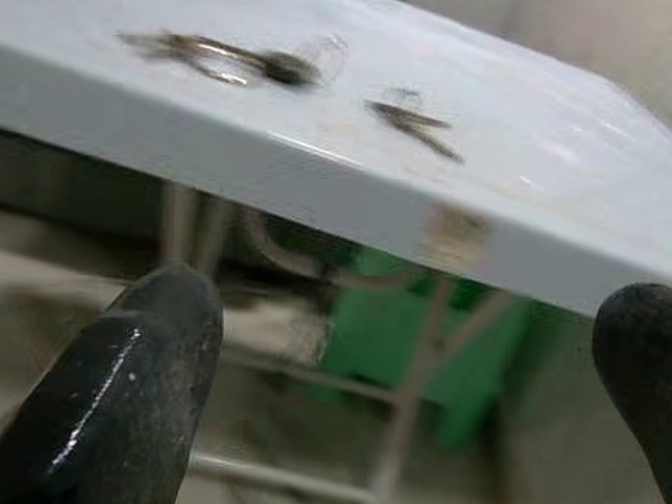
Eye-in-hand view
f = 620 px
Depth estimate for the surface at (660, 245), please. Reply in plain English.

Looks like 33.6 cm.

Compare the surface at (36, 41) with the surface at (626, 334): which one is closer to the camera? Reply in plain English.

The surface at (626, 334).

Would you say the surface at (102, 384) lies more than 4 cm from where the camera is? Answer yes or no.

yes

